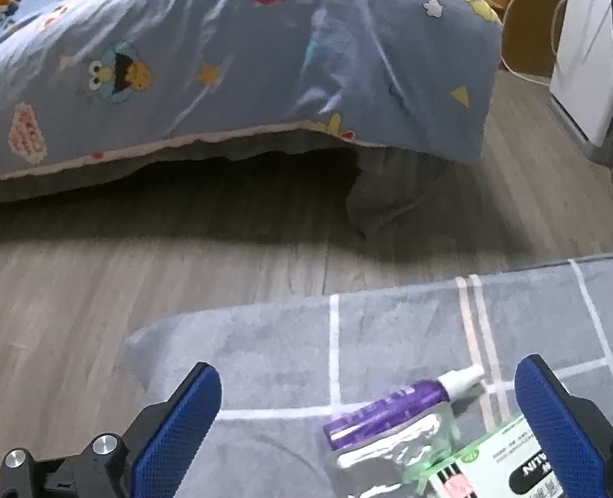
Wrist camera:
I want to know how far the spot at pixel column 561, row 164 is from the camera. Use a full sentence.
The estimated depth of the spot at pixel column 561, row 164 from the camera is 79 cm.
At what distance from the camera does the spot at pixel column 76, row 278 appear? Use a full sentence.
The depth of the spot at pixel column 76, row 278 is 72 cm.
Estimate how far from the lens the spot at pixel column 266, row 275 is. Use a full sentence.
The range from the camera to the spot at pixel column 266, row 275 is 66 cm.
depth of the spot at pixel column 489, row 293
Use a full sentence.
Along the camera's viewing axis, the spot at pixel column 489, row 293 is 31 cm out.
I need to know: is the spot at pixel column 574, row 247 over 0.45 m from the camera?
yep
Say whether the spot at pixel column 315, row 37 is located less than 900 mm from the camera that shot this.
yep
